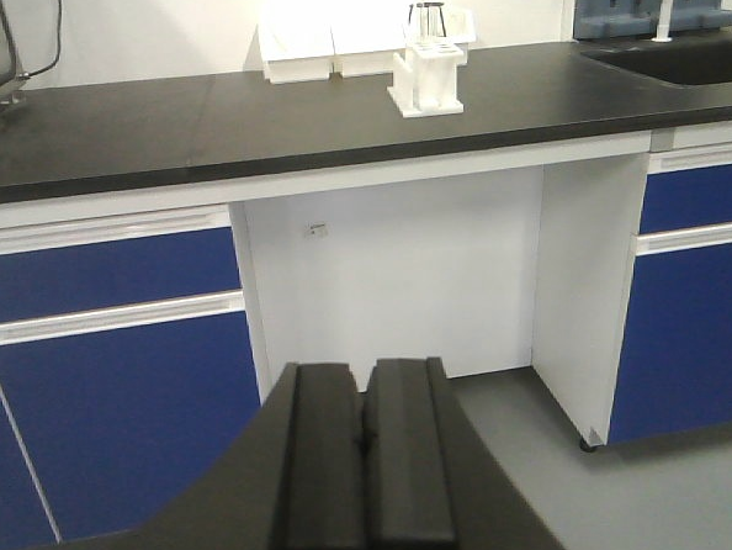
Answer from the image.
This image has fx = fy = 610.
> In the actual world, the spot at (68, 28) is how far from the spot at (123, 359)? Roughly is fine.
88 centimetres
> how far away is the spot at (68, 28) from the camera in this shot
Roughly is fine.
139 centimetres
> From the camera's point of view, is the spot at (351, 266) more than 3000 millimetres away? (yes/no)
no
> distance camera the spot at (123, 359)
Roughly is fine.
97 centimetres
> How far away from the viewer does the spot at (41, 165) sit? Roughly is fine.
88 centimetres
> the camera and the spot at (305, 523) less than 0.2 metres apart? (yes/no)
yes
